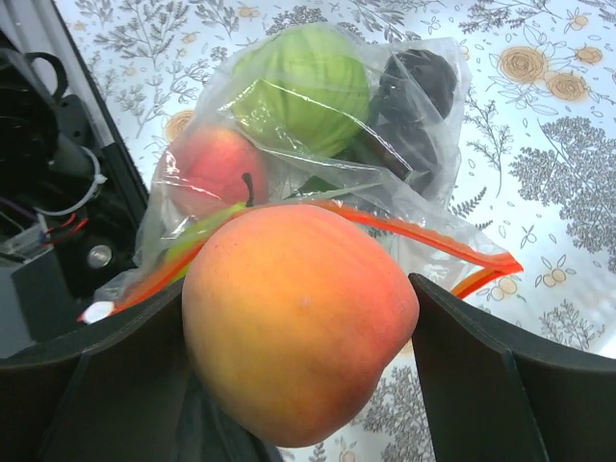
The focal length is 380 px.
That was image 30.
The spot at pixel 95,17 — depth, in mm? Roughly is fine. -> Roughly 402 millimetres.
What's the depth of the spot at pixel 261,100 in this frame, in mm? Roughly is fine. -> About 240 millimetres.
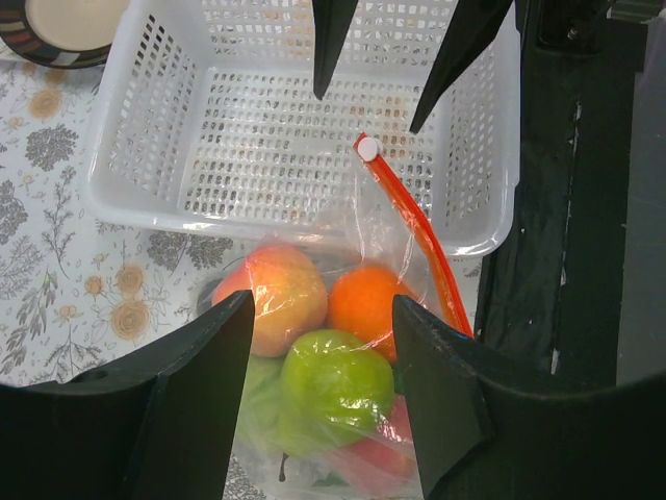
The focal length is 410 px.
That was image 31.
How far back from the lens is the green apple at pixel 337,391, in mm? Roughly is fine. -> Around 238 millimetres.
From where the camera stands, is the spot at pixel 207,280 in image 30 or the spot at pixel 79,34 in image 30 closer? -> The spot at pixel 207,280 in image 30 is closer to the camera.
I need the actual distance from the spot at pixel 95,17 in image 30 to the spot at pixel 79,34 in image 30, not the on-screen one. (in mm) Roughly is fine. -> About 26 millimetres.
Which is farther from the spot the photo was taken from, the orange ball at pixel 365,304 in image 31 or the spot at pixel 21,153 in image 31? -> The spot at pixel 21,153 in image 31, by depth.
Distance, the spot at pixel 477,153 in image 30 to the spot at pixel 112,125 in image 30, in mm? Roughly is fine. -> Looks like 327 millimetres.
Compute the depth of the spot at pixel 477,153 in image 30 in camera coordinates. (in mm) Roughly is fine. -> The depth is 303 millimetres.
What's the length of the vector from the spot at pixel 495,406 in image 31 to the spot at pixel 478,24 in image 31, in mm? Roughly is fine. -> Around 201 millimetres, point to point.
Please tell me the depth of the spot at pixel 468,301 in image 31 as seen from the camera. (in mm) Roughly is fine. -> 392 millimetres.
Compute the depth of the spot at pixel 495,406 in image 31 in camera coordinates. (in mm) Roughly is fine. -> Roughly 61 millimetres from the viewpoint.
